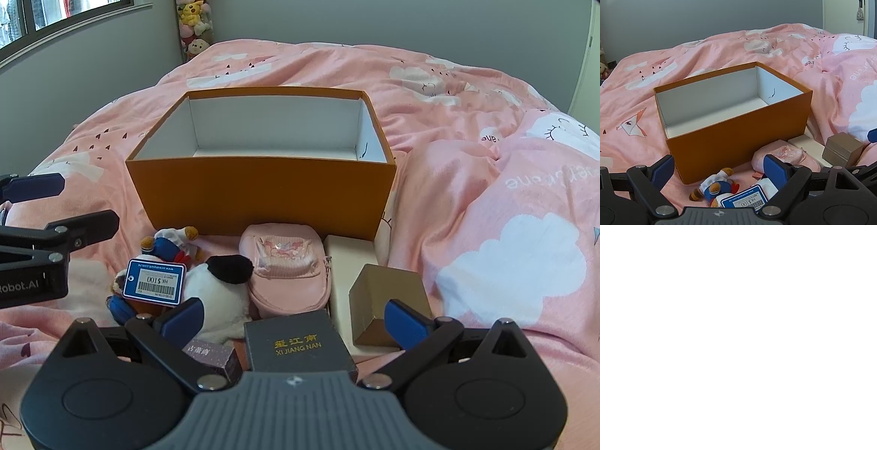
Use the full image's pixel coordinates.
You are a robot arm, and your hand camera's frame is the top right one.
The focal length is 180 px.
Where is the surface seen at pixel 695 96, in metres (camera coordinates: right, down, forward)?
(-0.113, -0.043, 0.478)

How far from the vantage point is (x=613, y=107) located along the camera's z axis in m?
0.487

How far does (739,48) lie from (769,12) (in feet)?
5.769

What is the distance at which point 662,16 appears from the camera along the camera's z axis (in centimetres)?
174.9

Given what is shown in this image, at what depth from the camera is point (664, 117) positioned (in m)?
0.456

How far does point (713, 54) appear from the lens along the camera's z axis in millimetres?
698

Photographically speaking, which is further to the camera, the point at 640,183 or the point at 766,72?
the point at 766,72

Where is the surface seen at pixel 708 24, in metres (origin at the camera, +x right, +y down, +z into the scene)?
(-0.338, -1.059, 1.979)

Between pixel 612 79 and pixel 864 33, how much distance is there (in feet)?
8.525

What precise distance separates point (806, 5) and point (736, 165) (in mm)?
2697

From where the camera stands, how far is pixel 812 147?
0.365 metres

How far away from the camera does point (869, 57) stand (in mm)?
376

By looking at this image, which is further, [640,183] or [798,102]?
[798,102]

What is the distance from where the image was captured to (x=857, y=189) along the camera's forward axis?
0.069 m

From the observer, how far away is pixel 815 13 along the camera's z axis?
2297mm

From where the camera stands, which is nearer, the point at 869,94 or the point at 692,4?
the point at 869,94

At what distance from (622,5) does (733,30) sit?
1.410 m

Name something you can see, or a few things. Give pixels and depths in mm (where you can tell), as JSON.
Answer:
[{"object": "brown box", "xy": [842, 151], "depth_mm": 281}, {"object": "pink pouch", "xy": [781, 156]}, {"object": "pink cloud-print duvet", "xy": [608, 127], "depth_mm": 425}, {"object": "open orange box", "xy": [737, 137], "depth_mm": 313}, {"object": "blue price tag", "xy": [745, 199], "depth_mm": 223}]
